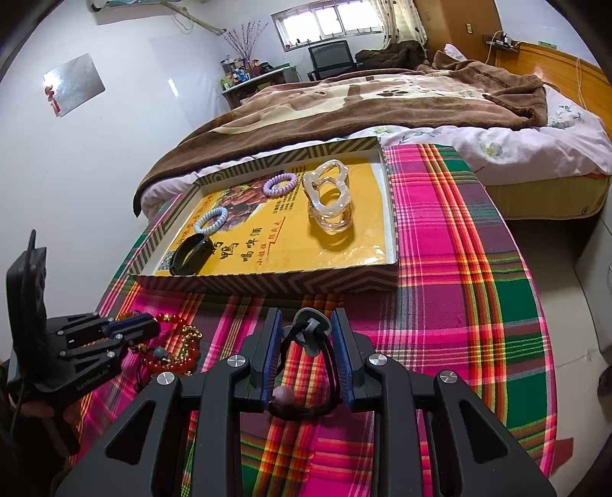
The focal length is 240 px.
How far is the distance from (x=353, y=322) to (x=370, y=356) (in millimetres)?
87

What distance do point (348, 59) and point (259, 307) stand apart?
8.706 feet

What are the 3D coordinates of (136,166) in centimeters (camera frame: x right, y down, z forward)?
(-112.3, -60.7, 120.0)

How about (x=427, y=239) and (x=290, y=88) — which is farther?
(x=290, y=88)

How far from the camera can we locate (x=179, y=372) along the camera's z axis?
168 mm

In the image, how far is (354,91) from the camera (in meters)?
0.89

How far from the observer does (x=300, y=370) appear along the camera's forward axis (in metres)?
0.15

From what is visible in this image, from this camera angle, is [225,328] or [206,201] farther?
[206,201]

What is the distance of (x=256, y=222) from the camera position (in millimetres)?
279

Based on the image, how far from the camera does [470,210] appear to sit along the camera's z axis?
0.20 metres

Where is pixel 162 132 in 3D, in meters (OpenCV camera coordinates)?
(-1.073, -0.943, 1.363)

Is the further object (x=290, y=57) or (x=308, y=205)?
(x=290, y=57)

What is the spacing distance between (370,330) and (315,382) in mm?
53

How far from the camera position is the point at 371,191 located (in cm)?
25.7

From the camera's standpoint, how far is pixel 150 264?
29.1 cm

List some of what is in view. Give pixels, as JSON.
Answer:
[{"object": "black cord bracelet", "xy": [306, 336]}]

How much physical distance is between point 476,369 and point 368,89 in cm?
119.9

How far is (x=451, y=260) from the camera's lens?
16.8 centimetres
